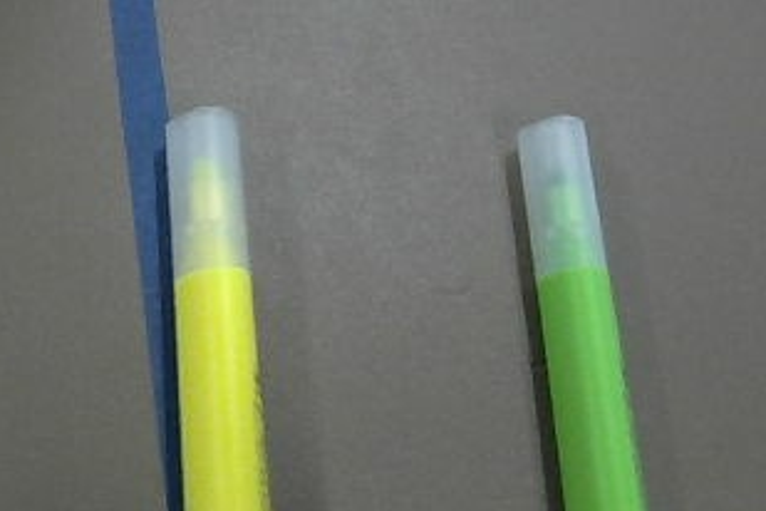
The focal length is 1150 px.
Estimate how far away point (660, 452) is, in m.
0.236
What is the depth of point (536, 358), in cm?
24.1
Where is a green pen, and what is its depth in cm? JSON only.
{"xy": [598, 462], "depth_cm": 22.2}
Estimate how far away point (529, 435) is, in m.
0.233
